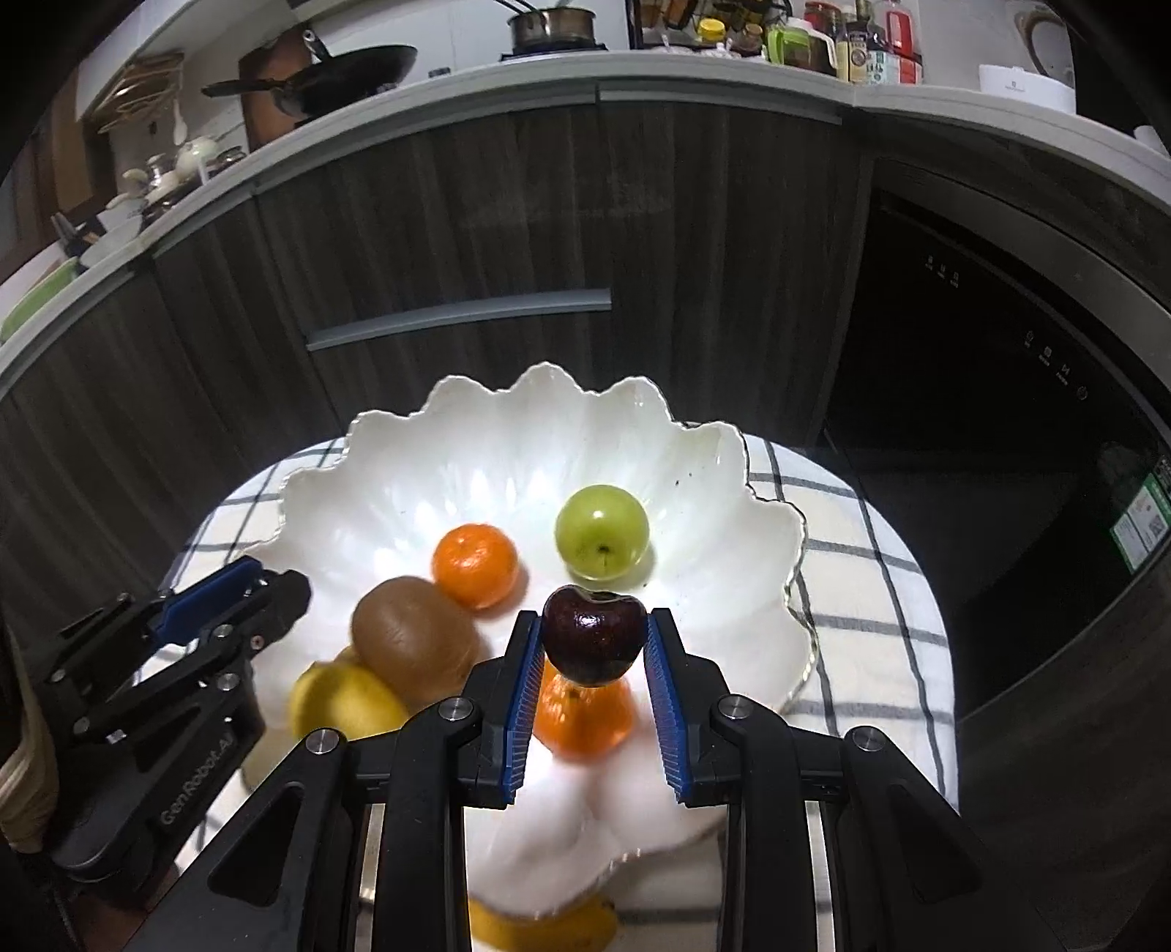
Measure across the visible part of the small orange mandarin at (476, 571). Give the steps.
True size ≈ 4.5 cm
Edges: (461, 526), (490, 609)
Size in the image = √((490 − 461)² + (609 − 526)²) = 88 px
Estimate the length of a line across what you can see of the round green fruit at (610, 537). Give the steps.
True size ≈ 4.7 cm
Edges: (555, 537), (649, 537)
Size in the image = 649 − 555 = 94 px
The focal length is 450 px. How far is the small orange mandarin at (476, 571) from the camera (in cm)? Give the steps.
Depth = focal length × true size / size in the image = 450 × 4.5 / 88 = 23.0 cm
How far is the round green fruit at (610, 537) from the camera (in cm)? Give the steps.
Depth = focal length × true size / size in the image = 450 × 4.7 / 94 = 22.5 cm
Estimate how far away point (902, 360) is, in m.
0.49
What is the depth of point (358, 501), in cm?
25.8
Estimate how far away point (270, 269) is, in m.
0.58
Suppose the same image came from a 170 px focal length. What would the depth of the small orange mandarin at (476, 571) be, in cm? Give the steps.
Depth = focal length × true size / size in the image = 170 × 4.5 / 88 = 8.7 cm
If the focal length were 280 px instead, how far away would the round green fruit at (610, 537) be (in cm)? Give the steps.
Depth = focal length × true size / size in the image = 280 × 4.7 / 94 = 14.0 cm
